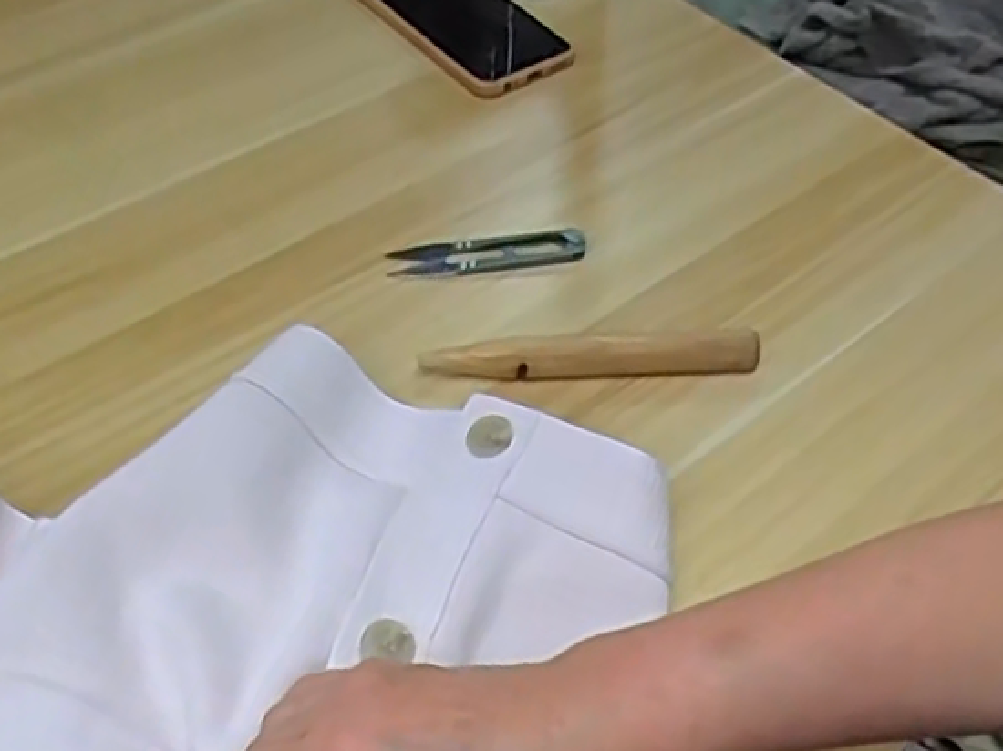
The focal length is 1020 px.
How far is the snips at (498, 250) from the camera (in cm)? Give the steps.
Edge pixels: (389, 259), (586, 238)
Actual size ≈ 10.4 cm
Size in pixels = √((586 − 389)² + (259 − 238)²) = 198 px
Depth = focal length × actual size ÷ size in pixels = 1020 × 10.4 ÷ 198 = 53.6 cm
